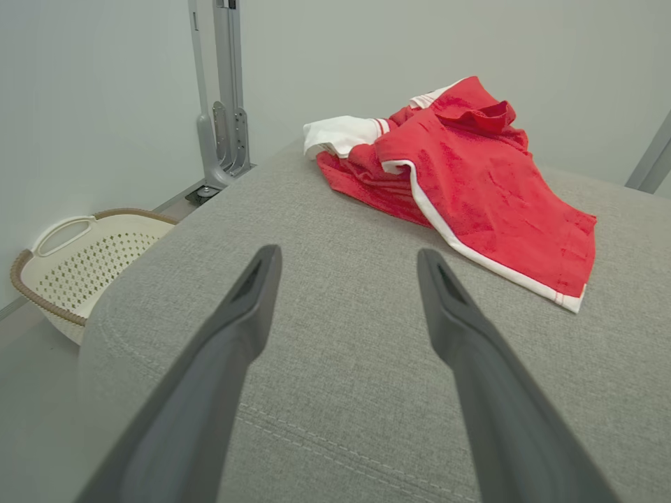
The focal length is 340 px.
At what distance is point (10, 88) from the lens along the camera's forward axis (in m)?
0.409

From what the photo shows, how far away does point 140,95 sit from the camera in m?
0.595

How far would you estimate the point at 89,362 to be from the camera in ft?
0.737

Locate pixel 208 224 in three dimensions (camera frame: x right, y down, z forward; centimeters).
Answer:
(-11.2, -2.4, 30.2)

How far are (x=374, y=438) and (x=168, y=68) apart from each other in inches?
28.32

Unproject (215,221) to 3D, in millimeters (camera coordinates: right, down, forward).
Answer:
(-106, -26, 303)

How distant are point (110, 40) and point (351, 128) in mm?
446

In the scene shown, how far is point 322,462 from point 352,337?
7.1 centimetres

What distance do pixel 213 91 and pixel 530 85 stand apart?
671mm

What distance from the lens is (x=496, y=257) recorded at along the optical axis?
10.59 inches

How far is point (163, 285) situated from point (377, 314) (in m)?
0.153

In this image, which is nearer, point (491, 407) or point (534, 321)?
point (491, 407)

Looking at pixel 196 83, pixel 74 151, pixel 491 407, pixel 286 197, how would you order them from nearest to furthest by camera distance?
pixel 491 407 → pixel 286 197 → pixel 74 151 → pixel 196 83

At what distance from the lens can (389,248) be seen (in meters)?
0.279

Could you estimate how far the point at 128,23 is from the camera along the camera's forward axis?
0.529 m

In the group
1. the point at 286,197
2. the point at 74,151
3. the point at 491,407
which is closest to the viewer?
the point at 491,407

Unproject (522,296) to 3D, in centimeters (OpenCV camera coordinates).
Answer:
(13.8, 3.3, 25.1)

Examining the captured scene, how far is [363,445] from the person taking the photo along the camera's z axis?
0.179 metres

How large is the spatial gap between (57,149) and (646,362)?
71.1 cm

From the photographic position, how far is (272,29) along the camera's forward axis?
0.688 meters

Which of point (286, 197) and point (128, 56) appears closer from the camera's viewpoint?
point (286, 197)

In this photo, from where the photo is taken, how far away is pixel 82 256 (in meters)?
0.556

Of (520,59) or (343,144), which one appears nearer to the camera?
(343,144)
